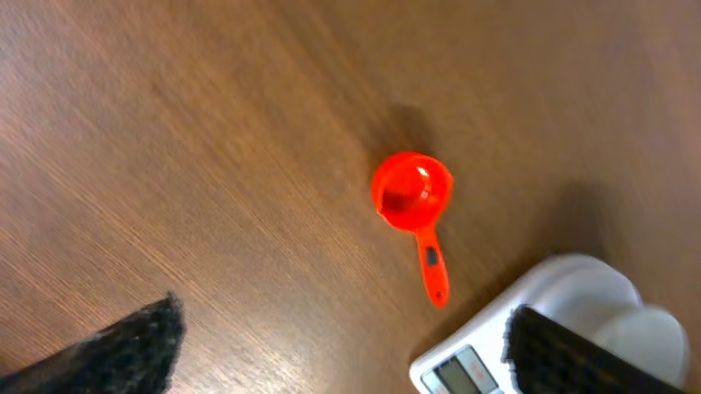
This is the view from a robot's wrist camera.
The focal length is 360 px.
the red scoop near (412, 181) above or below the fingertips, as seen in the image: above
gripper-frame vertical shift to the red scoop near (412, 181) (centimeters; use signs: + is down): 3.9
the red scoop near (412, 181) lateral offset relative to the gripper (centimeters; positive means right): 4.8
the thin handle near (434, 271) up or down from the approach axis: down
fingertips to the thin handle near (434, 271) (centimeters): 22.2
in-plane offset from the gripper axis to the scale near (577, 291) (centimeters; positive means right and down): (20.3, 14.2)
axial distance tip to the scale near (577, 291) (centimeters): 17.6
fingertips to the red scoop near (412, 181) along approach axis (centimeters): 18.6
